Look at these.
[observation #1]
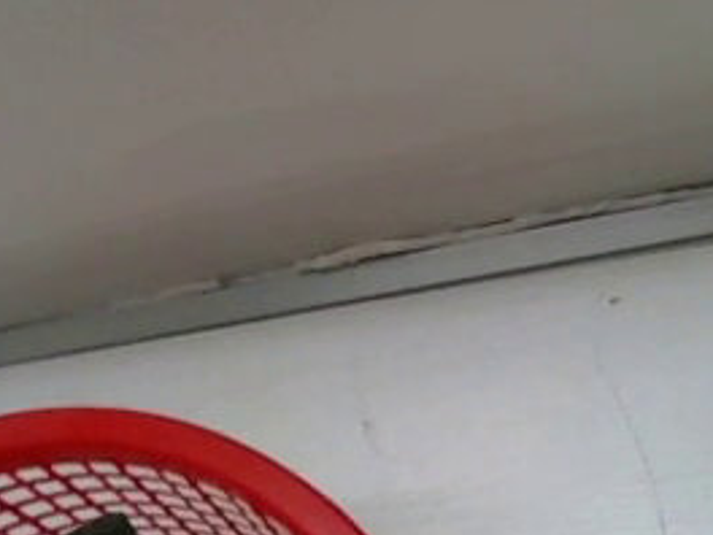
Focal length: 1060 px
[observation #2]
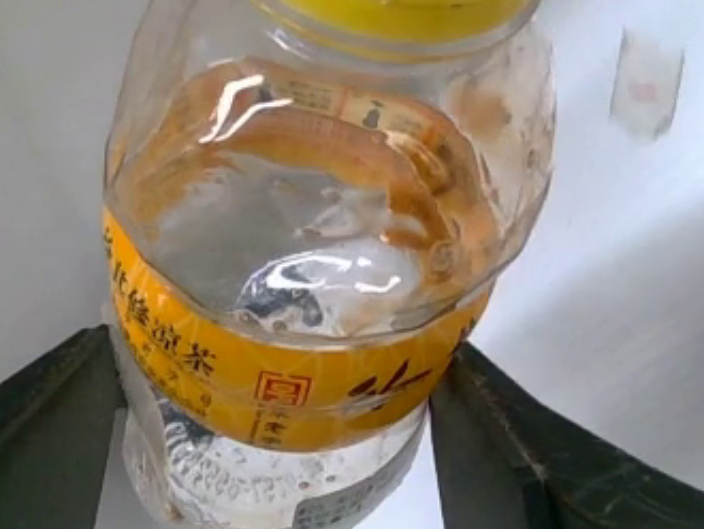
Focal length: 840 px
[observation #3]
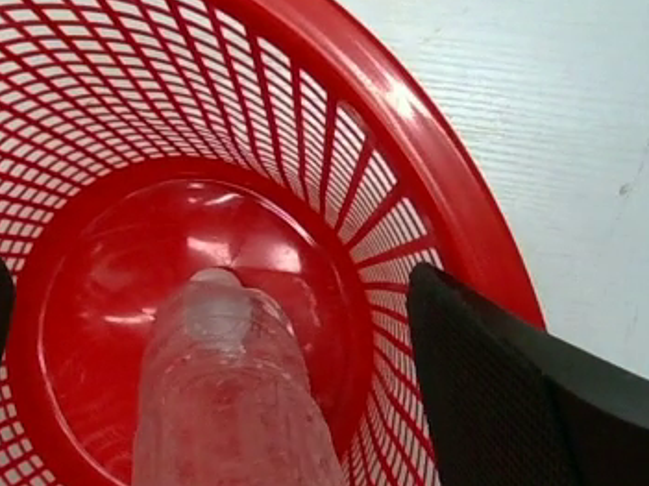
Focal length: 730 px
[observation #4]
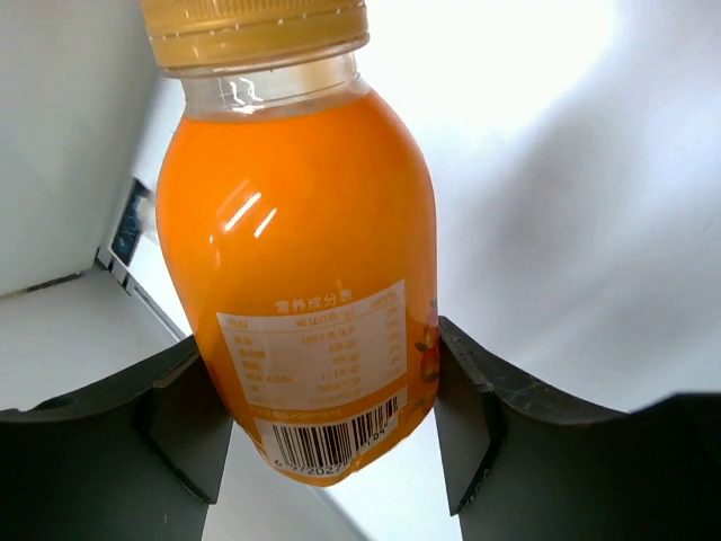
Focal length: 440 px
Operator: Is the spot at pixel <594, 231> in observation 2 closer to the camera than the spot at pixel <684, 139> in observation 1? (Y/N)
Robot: Y
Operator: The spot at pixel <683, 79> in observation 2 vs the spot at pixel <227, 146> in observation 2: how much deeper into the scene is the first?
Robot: roughly 6.7 inches
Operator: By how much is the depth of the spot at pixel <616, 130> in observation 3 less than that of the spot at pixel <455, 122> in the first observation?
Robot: 5.5 inches
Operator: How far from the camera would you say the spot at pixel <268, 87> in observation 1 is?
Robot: roughly 18.1 inches
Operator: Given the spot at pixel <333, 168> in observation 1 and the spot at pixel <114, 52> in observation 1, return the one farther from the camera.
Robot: the spot at pixel <333, 168> in observation 1
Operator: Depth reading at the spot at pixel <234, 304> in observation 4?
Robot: roughly 3.4 inches
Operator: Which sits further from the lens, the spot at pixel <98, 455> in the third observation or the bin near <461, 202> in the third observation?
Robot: the spot at pixel <98, 455> in the third observation
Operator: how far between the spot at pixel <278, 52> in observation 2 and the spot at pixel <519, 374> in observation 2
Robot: roughly 9.0 inches
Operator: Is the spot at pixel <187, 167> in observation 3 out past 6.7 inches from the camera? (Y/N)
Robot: Y
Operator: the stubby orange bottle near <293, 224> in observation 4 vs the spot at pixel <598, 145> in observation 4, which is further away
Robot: the spot at pixel <598, 145> in observation 4
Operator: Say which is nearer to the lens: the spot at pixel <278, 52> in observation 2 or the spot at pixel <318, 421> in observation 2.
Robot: the spot at pixel <278, 52> in observation 2
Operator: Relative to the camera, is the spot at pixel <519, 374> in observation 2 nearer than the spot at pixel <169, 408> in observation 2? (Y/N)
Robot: N
